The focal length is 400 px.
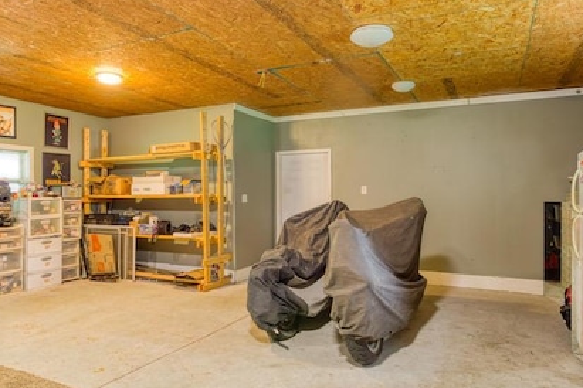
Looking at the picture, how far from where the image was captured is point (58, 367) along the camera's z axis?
110 inches

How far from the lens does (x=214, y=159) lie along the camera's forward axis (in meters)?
5.65

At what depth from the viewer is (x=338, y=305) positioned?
113 inches

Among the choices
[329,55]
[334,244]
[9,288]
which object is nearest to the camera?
[334,244]

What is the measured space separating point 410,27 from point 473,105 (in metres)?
2.82

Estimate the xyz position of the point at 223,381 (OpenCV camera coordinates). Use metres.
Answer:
(-0.47, 1.27, 2.68)

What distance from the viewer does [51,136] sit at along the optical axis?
5.72 meters

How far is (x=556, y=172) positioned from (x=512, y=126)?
2.54 feet

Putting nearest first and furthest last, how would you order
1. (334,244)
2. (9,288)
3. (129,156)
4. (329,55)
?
1. (334,244)
2. (329,55)
3. (9,288)
4. (129,156)

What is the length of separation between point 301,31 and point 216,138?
9.24 ft

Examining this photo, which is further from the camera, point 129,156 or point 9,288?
point 129,156

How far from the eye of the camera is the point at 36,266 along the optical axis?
509 centimetres

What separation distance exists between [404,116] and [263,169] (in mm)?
2302

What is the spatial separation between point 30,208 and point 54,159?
3.27 ft

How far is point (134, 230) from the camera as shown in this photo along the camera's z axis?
5653 millimetres

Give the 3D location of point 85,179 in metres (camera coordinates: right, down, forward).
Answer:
(-3.24, -0.24, 6.09)

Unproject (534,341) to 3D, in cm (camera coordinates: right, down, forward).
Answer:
(207, 127, 355)

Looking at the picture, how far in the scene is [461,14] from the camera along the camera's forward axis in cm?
303

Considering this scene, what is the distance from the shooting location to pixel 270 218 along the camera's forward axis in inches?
261

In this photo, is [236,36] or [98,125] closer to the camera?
[236,36]

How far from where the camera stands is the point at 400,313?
318cm

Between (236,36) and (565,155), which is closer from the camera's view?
(236,36)

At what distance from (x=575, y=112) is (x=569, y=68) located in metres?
1.05
